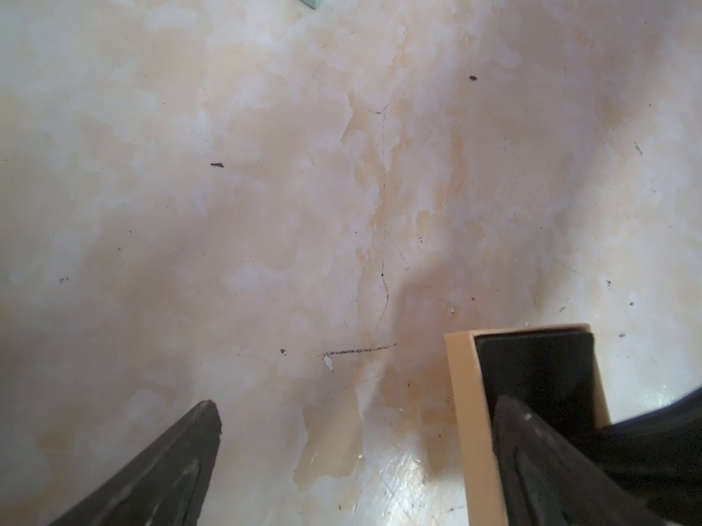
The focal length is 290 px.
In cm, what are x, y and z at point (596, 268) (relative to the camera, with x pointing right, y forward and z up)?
(13.4, 16.0, -0.3)

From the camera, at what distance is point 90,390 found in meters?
0.13

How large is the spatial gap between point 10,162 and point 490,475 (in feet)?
0.76

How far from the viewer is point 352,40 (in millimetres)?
161

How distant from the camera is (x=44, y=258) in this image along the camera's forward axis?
13.1cm

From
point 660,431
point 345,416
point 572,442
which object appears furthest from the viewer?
point 345,416

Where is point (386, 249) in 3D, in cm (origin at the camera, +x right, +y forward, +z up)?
(1.8, 14.8, 0.7)

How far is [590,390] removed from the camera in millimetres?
108

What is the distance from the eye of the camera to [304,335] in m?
0.14

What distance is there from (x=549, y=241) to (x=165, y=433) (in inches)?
7.20

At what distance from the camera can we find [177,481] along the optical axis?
8.1 cm

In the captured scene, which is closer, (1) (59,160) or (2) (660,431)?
(2) (660,431)

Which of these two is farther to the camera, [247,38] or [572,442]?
[247,38]

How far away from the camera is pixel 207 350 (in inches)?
5.27

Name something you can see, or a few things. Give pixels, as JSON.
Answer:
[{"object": "lift-off lid box", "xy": [472, 410]}]

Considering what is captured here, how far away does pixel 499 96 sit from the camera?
167mm

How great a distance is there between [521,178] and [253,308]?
0.16m

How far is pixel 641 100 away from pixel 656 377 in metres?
0.15
